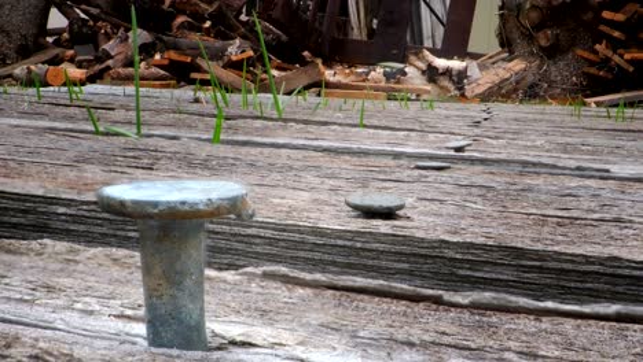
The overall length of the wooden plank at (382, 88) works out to 0.4 m.
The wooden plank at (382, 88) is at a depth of 4.5 m.
